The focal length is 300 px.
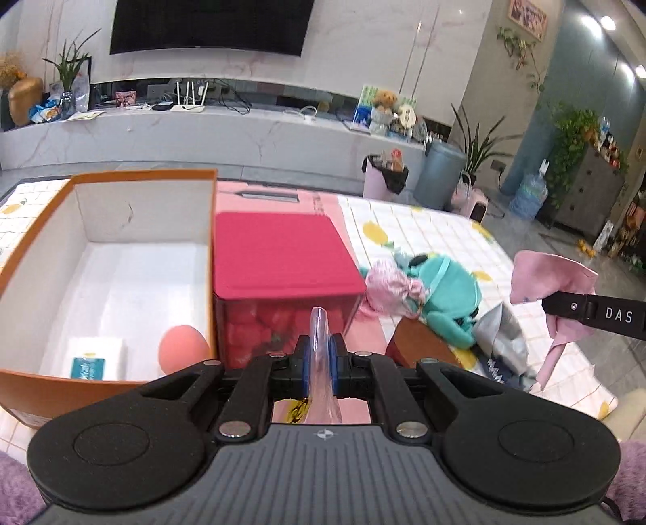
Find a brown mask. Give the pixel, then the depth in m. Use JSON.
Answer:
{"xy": [420, 347], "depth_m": 0.342}

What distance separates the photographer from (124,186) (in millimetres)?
305

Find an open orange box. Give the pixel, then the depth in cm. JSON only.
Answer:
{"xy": [109, 259], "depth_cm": 32.4}

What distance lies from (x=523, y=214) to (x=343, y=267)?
8.582 feet

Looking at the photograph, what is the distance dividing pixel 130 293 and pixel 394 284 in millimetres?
318

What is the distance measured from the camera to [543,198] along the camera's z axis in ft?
6.695

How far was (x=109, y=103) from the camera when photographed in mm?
1308

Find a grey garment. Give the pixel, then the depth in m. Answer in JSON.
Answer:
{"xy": [501, 335], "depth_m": 0.346}

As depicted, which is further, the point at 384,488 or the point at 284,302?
the point at 284,302

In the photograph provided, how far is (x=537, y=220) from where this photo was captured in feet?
7.583

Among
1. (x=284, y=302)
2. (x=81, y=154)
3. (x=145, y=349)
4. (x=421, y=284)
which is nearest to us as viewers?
(x=284, y=302)

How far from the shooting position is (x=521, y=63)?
1.518 meters

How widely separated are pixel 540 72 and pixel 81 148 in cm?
329.0

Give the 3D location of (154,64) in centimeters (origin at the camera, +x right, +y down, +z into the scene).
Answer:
(-100.5, -120.7, 124.3)

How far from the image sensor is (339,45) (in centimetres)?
140.0

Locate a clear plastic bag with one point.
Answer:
(318, 323)

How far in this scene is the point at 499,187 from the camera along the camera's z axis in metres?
2.276

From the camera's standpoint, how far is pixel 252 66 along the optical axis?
4.628 ft

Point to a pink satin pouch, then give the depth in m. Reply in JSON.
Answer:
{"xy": [390, 283], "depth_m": 0.366}

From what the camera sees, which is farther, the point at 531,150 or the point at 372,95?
the point at 531,150

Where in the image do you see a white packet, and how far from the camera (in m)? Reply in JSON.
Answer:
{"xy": [91, 362], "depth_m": 0.206}

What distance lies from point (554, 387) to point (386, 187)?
1254 mm

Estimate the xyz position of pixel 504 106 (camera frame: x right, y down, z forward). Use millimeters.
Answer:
(1356, -1261, 1765)
